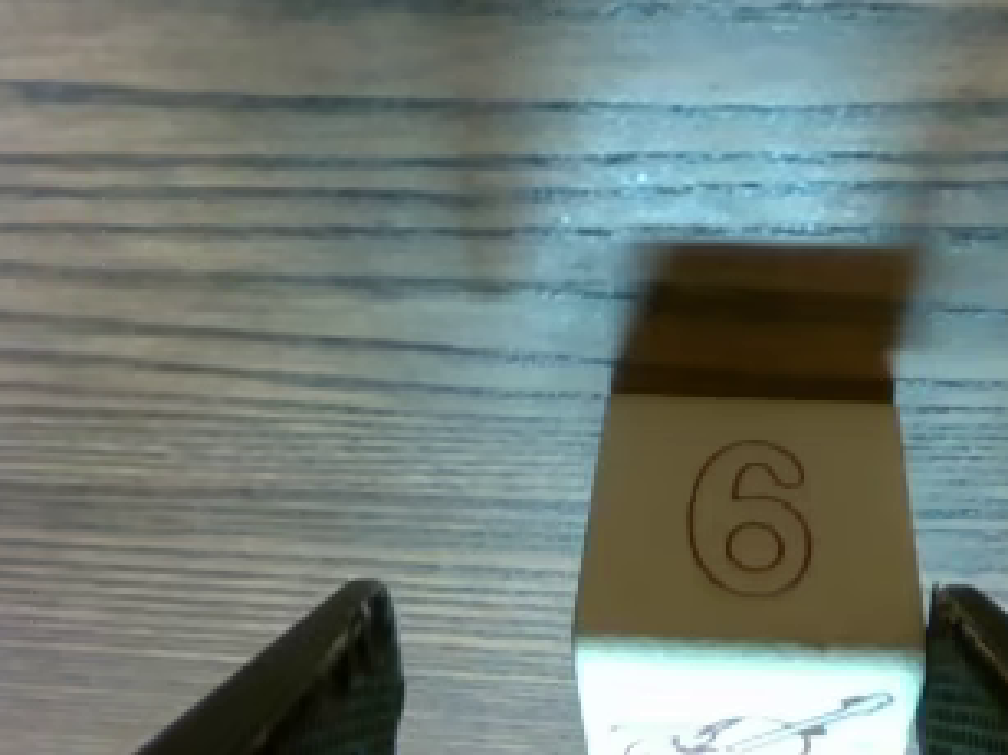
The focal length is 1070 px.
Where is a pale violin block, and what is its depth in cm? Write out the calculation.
Position in the image: (746, 599)
Endpoints: (580, 591), (921, 606)
Size in the image = sqrt((921 - 580)^2 + (606 - 591)^2) = 341 px
Real size: about 3.0 cm
Depth = focal length * real size / size in the image = 1070 * 3.0 / 341 = 9.4 cm
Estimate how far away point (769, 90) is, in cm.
8.9
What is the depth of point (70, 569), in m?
0.147
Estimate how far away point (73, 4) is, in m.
0.089
